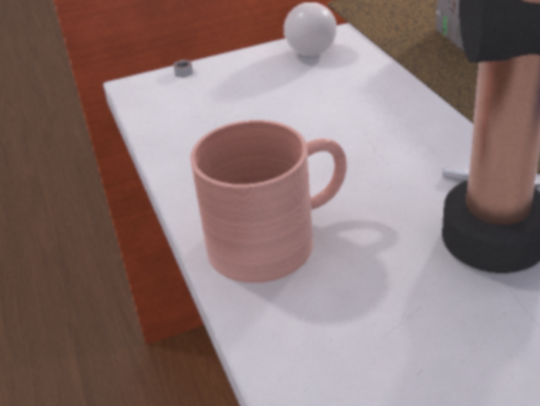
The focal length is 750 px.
1. Tell me: the mug at [260, 214] or the spot at pixel [495, 56], which is nearer the camera?
spot at pixel [495, 56]
2. Estimate depth: the ball at [309, 29]. Answer in cm. Number only.
76.4
3. Estimate the real-world distance between the ball at [309, 29] and the mug at [260, 214]. Answer in cm. Number only.
32.6
4. Let me know the depth of the spot at pixel [485, 143]. Answer in cm. Number only.
48.3
5. What's the depth of the spot at pixel [270, 231] in this frame, in cm? Number only.
51.3
